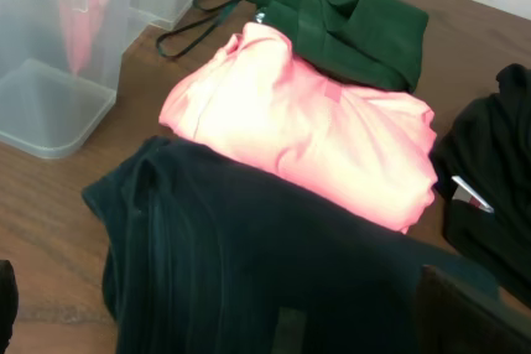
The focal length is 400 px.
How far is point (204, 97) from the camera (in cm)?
26.1
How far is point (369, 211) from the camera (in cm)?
23.0
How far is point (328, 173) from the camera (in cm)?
23.6
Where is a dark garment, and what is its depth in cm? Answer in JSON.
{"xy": [238, 250], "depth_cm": 18.1}
